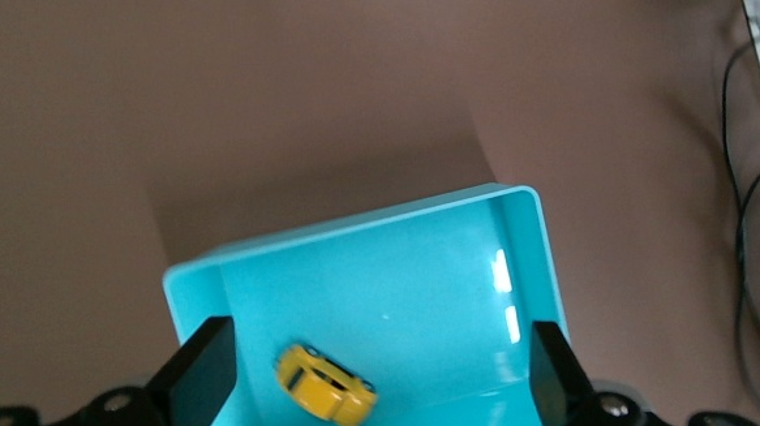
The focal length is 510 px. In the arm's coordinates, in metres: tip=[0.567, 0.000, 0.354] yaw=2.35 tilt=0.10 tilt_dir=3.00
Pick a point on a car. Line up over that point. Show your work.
Car: pixel (322, 387)
Where the gripper would land: (378, 188)
Offset right in the picture ~ -0.058 m
Offset up in the picture ~ -0.189 m
Picture right, in the arm's axes = (cos(yaw), sin(yaw)) = (cos(2.35), sin(2.35)) = (-0.703, 0.711)
Picture up, in the arm's axes = (-sin(yaw), cos(yaw)) = (-0.711, -0.703)
Move = offset right * picture right + offset up * picture up = -0.058 * (-0.703, 0.711) + (-0.189) * (-0.711, -0.703) = (0.175, 0.092) m
Goal = tip + move = (0.567, 0.000) + (0.175, 0.092) = (0.742, 0.092) m
Length of the move = sqrt(0.175**2 + 0.092**2) = 0.198 m
Already lined up (within 0.02 m)? 0.198 >= 0.02, so no
